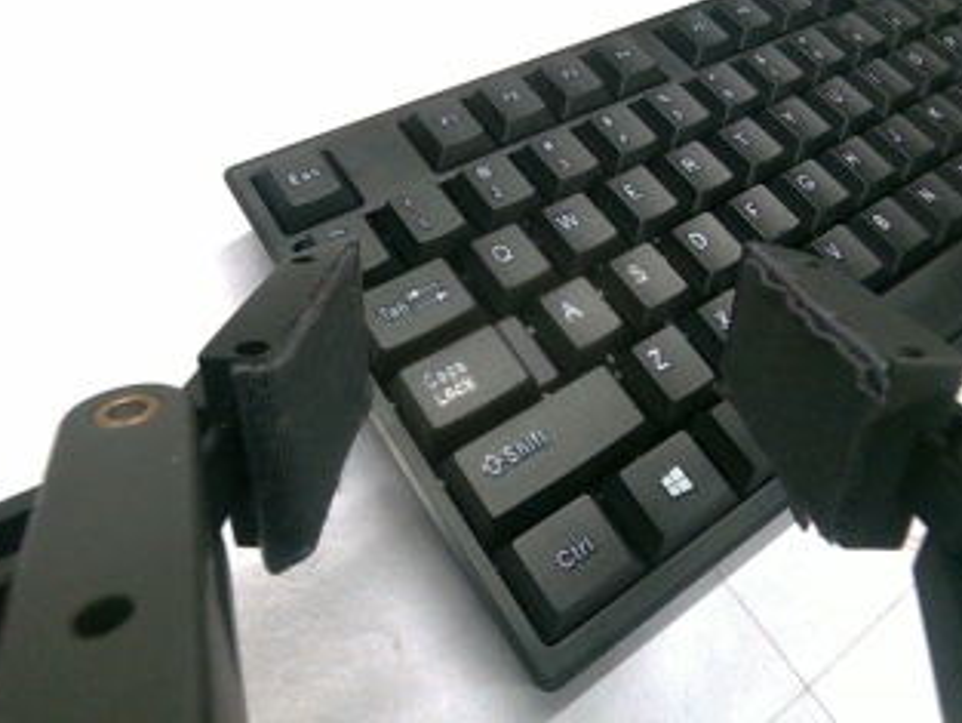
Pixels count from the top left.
To fit around the Ctrl key at <570, 564>, the fingers should spread 0.020 meters.
Between the Ctrl key at <570, 564> and the black keyboard, the one closer to the camera is the Ctrl key.
The distance of the black keyboard at <898, 130> from the Ctrl key at <570, 564> is about 0.152 meters.
